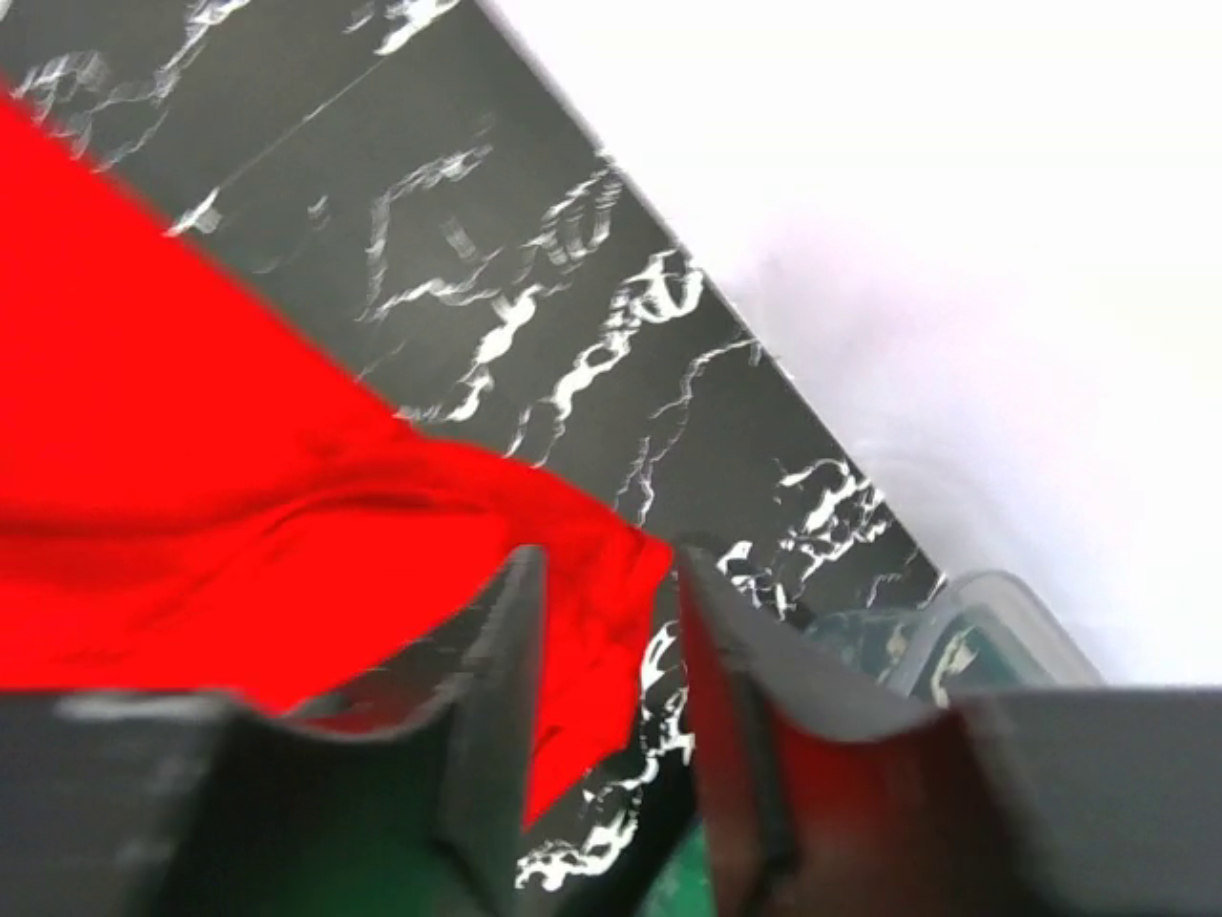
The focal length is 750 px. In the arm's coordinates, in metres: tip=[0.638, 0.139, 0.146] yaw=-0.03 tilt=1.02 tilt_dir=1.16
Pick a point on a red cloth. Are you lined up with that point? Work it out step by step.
Red cloth: pixel (226, 520)
Spot straight below the gripper: (433, 538)
Error right in the picture ~ -0.061 m
Error up in the picture ~ 0.007 m
Picture right, in the arm's axes = (cos(yaw), sin(yaw)) = (cos(-0.03), sin(-0.03)) = (1.000, -0.030)
Picture up, in the arm's axes = (-sin(yaw), cos(yaw)) = (0.030, 1.000)
Move = error right * picture right + error up * picture up = -0.061 * (1.000, -0.030) + 0.007 * (0.030, 1.000) = (-0.061, 0.009) m
Target = tip + move = (0.638, 0.139) + (-0.061, 0.009) = (0.577, 0.148) m
Length of the move = sqrt((-0.061)**2 + 0.009**2) = 0.062 m
Lined up (within 0.02 m)? 0.062 >= 0.02, so no
